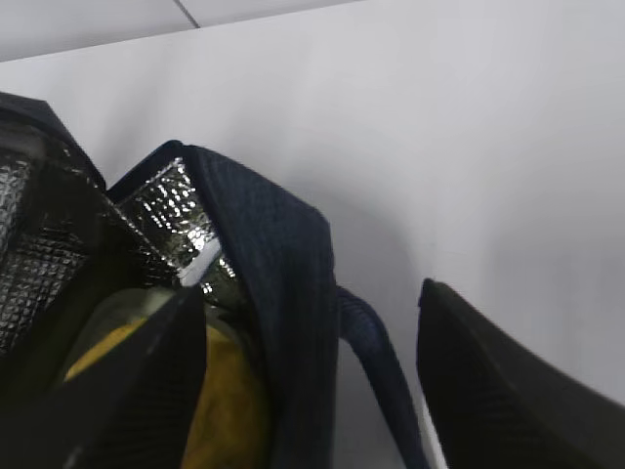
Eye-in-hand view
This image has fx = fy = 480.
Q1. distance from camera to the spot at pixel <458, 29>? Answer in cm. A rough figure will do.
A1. 32 centimetres

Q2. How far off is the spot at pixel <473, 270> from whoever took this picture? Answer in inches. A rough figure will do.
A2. 10 inches

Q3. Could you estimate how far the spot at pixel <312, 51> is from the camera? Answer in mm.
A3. 370 millimetres

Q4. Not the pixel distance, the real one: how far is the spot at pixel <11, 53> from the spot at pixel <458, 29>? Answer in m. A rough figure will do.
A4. 0.58 metres

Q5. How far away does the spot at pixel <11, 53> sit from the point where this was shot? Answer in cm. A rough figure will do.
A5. 62 centimetres

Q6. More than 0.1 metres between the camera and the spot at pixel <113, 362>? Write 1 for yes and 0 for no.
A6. 0

